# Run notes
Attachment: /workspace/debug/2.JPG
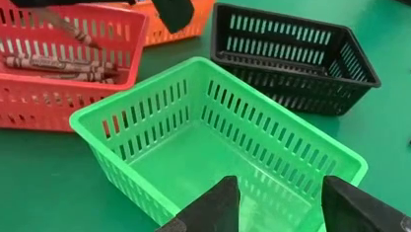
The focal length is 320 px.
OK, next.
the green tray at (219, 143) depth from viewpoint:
10.6 inches.
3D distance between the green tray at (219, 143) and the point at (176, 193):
2.4 inches.
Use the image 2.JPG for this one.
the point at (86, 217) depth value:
8.4 inches.
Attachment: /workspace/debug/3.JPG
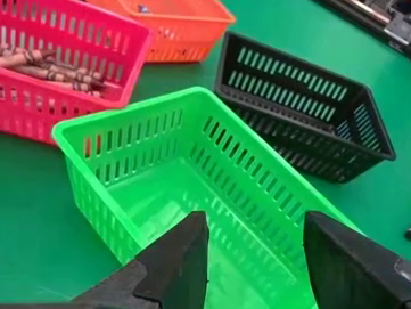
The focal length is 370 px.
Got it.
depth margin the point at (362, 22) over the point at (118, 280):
25.6 inches.
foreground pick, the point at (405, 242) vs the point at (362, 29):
The point at (405, 242).
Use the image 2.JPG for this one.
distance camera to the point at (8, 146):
9.7 inches.
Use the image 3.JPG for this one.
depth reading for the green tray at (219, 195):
11.0 inches.
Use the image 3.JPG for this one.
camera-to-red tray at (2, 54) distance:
11.3 inches.
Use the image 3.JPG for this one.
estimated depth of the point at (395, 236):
12.5 inches.
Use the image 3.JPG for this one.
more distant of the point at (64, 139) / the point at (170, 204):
The point at (170, 204).
